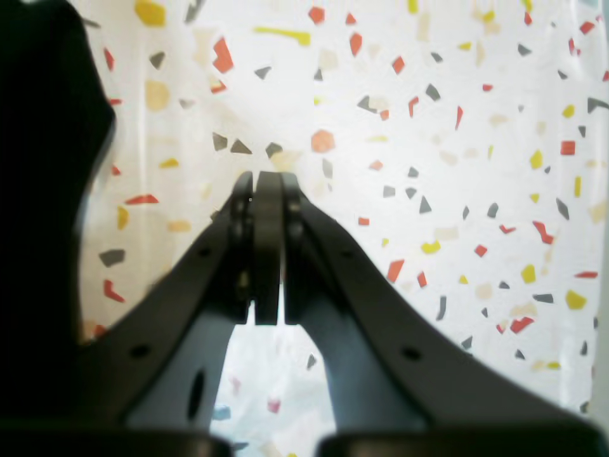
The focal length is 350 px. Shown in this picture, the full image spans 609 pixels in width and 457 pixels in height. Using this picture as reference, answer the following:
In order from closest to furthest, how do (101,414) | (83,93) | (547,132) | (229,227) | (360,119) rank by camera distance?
(101,414) → (229,227) → (83,93) → (360,119) → (547,132)

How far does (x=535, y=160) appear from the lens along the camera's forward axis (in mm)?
232

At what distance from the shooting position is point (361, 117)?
188 mm

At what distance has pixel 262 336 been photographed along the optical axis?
0.174m

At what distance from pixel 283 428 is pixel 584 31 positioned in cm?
31.0

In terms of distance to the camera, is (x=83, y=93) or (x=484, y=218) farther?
(x=484, y=218)

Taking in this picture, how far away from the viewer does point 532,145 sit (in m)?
0.231

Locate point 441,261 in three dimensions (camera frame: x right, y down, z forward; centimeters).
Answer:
(7.9, 1.9, 21.1)

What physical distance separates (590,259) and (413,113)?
0.167 metres

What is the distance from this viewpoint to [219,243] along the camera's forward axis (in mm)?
87

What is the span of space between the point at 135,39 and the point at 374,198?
0.455 feet

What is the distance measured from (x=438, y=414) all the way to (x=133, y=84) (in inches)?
6.41

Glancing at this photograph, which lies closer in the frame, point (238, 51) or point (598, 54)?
point (238, 51)

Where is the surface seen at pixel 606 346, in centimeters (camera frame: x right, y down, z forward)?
(21.3, 8.4, 26.3)

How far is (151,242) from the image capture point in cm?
15.3

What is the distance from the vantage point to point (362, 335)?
6.3 centimetres

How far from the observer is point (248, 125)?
0.547 ft

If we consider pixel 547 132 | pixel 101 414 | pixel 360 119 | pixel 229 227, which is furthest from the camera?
pixel 547 132

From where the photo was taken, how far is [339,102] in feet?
0.600

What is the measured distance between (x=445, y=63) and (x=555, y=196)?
11.5 cm

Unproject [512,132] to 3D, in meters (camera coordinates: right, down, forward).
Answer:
(0.127, -0.059, 0.225)

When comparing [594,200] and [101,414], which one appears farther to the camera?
[594,200]

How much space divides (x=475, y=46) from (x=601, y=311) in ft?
0.661
